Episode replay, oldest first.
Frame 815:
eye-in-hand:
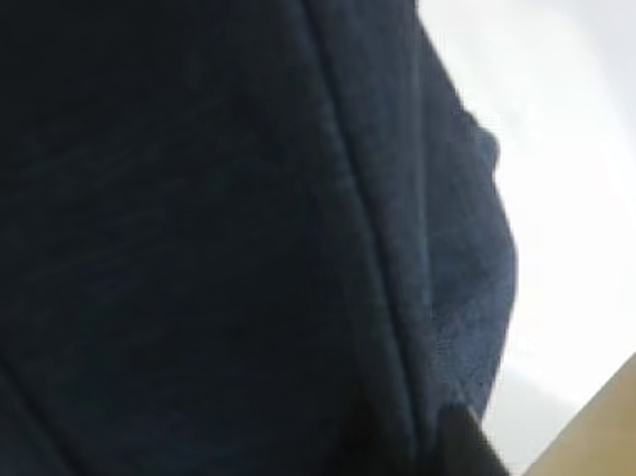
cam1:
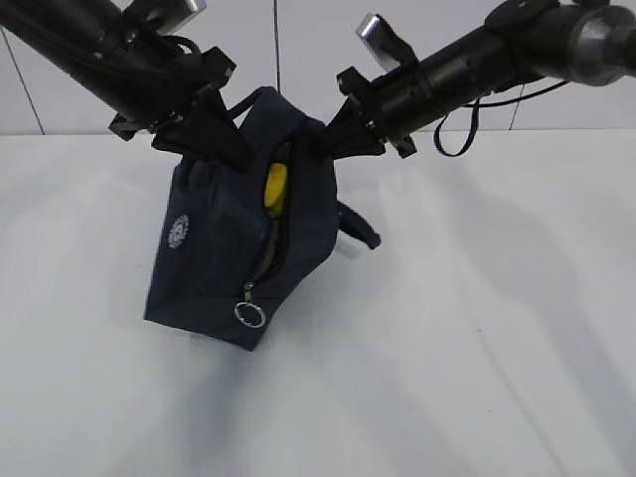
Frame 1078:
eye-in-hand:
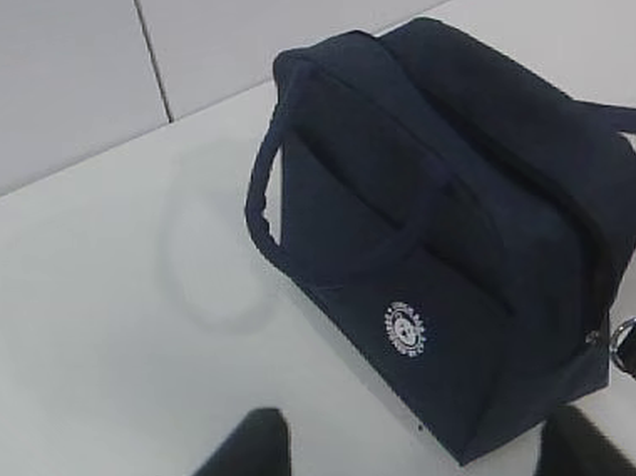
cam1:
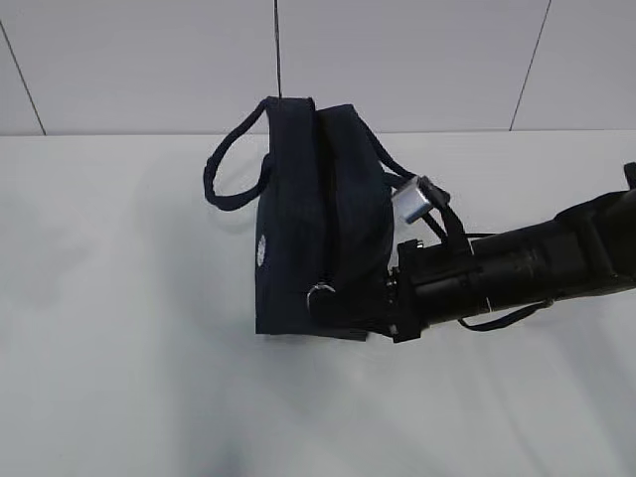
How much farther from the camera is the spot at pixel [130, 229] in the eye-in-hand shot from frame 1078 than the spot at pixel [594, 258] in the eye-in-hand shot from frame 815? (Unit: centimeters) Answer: 21.0 cm
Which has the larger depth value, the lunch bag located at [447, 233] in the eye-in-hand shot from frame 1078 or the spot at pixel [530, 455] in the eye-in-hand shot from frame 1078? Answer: The spot at pixel [530, 455] in the eye-in-hand shot from frame 1078
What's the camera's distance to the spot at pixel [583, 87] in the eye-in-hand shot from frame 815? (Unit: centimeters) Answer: 44.7 cm
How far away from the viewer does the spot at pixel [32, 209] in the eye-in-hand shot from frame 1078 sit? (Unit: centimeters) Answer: 68.2 cm
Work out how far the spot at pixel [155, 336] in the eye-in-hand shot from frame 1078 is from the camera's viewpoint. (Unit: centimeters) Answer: 58.1 cm
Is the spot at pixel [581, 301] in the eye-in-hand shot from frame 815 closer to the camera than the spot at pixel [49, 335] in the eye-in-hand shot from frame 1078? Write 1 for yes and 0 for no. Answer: 1
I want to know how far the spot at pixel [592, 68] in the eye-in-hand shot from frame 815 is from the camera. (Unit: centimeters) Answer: 45.0 cm
